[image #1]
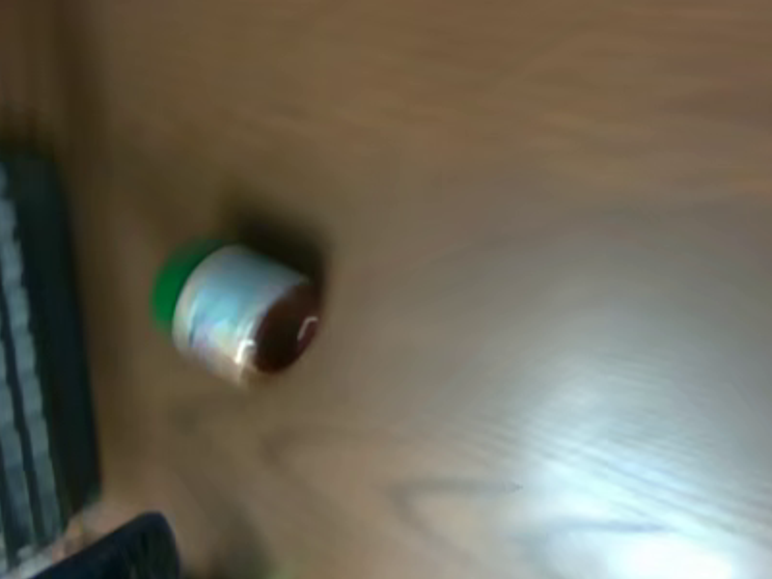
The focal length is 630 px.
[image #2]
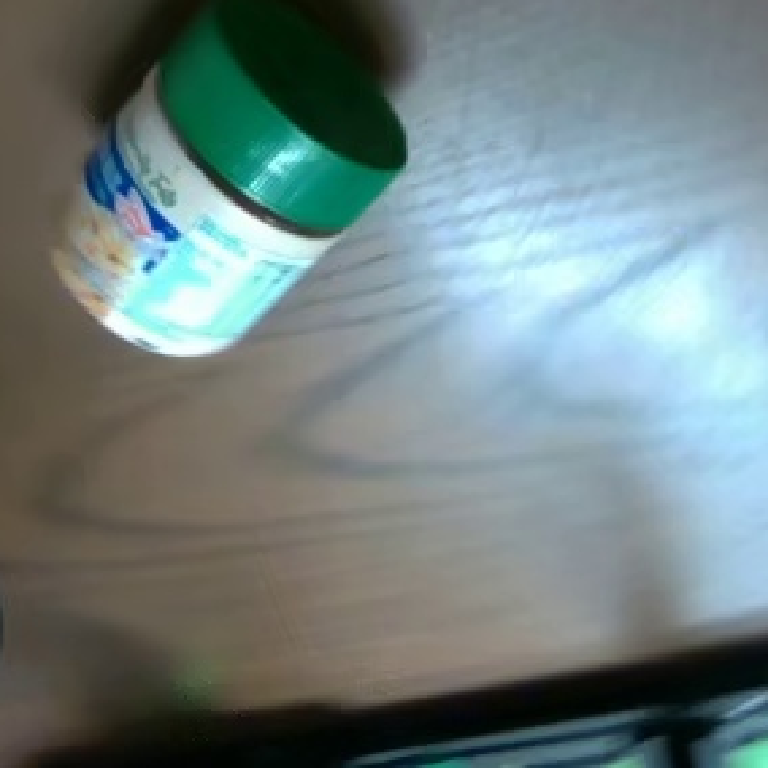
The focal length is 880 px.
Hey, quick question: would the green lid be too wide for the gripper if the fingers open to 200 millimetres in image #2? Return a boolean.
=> False
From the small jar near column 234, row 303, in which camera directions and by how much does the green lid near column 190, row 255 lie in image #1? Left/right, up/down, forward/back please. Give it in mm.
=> Left by 34 millimetres / up by 30 millimetres / forward by 17 millimetres
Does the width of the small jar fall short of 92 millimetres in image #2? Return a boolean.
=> True
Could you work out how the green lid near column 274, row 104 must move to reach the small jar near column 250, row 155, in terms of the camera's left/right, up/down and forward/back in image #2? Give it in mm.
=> Left by 6 millimetres / down by 12 millimetres / forward by 4 millimetres
